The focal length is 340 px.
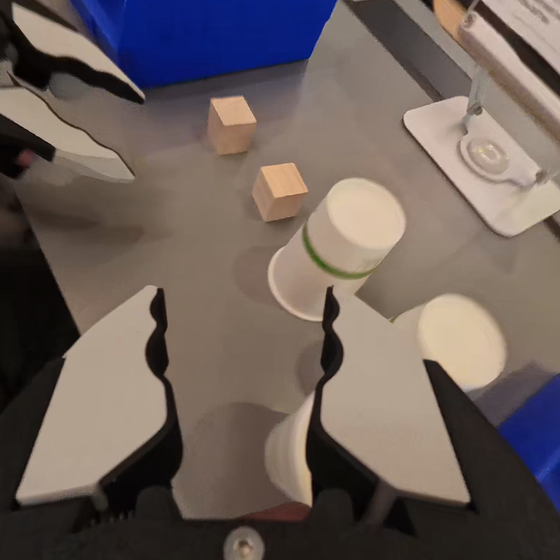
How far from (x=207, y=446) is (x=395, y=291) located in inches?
9.85

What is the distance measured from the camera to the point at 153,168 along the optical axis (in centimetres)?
36.2

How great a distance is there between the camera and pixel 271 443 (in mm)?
252

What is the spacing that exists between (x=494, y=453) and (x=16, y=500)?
8.9 centimetres

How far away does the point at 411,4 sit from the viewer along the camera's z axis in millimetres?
704

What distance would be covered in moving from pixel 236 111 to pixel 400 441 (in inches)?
15.14

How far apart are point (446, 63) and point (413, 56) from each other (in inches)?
2.45

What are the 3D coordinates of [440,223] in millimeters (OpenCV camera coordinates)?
(193, -65, 452)

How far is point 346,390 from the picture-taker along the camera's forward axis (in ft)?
0.26

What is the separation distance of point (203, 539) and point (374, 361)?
59mm

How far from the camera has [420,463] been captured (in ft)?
0.21

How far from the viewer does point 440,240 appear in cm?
43.8

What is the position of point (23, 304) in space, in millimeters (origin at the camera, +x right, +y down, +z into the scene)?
(-326, 32, 400)

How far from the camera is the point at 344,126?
486 mm

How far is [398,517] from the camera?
2.33 inches

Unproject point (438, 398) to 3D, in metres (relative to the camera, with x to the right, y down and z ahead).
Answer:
(0.036, 0.028, 0.080)

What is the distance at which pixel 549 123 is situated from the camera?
0.38 meters
